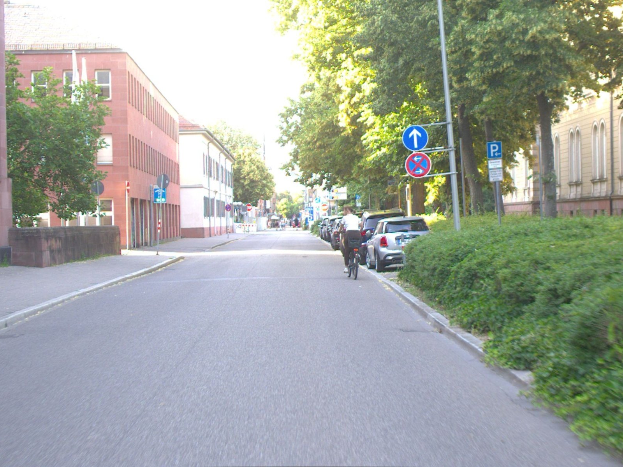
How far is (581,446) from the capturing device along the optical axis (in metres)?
8.93

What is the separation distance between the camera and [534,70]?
101ft

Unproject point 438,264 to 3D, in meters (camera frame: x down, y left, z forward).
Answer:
(0.54, -2.27, 23.87)

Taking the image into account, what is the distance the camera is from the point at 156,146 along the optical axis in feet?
236

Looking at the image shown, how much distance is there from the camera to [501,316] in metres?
16.3

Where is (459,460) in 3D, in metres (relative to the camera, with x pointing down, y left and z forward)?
(1.42, -0.93, 8.37)

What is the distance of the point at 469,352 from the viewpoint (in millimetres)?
15645

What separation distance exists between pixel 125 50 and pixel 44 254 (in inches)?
1081

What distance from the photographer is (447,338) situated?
17471 millimetres

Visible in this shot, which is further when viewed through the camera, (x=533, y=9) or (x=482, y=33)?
(x=482, y=33)

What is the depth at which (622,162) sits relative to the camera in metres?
76.0

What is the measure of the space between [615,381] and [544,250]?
9.37m

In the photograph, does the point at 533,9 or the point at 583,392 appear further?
the point at 533,9

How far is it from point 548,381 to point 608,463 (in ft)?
9.58

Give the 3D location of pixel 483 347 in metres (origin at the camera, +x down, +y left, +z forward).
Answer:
(1.29, -1.96, 15.25)

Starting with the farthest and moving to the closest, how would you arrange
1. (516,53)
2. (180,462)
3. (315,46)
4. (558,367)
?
(315,46), (516,53), (558,367), (180,462)

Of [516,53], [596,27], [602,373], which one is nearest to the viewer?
[602,373]

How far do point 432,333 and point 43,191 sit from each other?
1201 inches

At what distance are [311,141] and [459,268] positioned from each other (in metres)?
46.2

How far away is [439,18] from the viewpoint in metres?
37.9

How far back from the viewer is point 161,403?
10953 millimetres

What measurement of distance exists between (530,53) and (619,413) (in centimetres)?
2314

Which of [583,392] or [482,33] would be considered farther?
[482,33]
